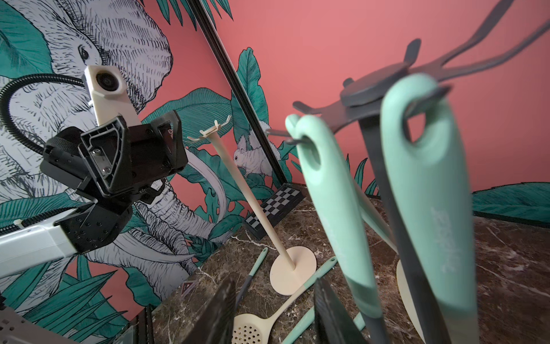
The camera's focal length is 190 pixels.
**Question:** In this image, how far are the gripper's fingertips from the beige rack at pixel 252,202? Reply in plain English.
**Answer:** The beige rack at pixel 252,202 sits 34.3cm from the gripper's fingertips.

